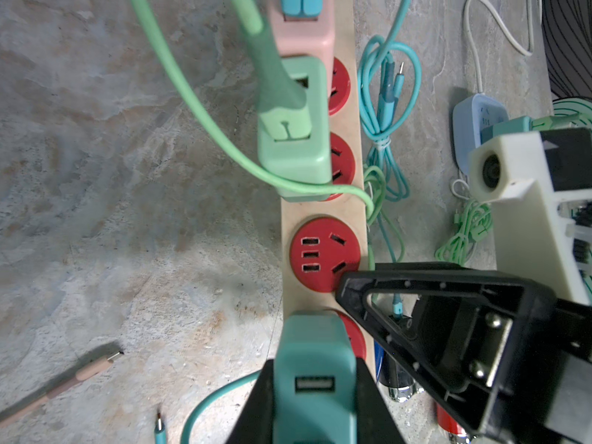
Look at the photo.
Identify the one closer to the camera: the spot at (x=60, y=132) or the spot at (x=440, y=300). spot at (x=440, y=300)
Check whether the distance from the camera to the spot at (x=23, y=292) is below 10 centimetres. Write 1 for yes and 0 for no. 0
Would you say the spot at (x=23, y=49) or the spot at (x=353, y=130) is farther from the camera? spot at (x=23, y=49)
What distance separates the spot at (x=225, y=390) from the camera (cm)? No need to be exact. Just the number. 19
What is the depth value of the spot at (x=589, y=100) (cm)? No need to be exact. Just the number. 46
